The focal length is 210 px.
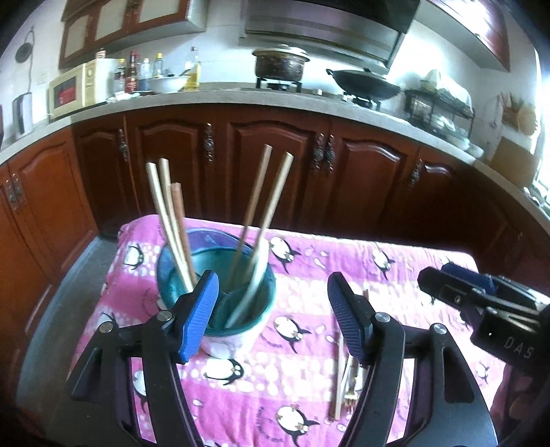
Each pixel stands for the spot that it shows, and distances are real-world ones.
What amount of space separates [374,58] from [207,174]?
1.15 meters

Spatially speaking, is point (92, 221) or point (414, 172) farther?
point (92, 221)

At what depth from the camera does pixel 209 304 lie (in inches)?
4.11

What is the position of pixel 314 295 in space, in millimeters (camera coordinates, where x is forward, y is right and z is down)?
(336, 72, 118)

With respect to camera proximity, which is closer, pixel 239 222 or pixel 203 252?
pixel 203 252

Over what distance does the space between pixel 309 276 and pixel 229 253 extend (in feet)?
0.55

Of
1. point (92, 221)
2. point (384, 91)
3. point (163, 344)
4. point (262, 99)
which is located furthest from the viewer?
point (92, 221)

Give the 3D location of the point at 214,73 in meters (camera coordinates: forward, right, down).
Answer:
(0.978, -0.336, -0.893)

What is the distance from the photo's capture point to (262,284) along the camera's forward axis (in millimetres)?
223

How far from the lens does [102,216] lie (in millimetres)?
914

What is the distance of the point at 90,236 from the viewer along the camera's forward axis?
2.996 ft

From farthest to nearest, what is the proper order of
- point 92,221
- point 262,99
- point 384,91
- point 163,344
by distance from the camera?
point 92,221 → point 384,91 → point 262,99 → point 163,344

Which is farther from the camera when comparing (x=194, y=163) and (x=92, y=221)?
(x=92, y=221)

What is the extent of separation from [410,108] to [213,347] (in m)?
1.52

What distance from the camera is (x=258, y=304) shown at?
0.21 m

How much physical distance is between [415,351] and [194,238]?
0.755ft

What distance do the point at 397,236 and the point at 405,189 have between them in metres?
0.26

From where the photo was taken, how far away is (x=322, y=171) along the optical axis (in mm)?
764

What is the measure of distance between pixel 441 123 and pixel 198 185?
4.531 ft

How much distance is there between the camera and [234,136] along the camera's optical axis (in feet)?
2.29

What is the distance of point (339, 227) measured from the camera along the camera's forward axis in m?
0.91

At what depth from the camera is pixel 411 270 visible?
357 mm

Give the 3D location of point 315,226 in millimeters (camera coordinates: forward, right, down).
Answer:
(916, 190, 7)
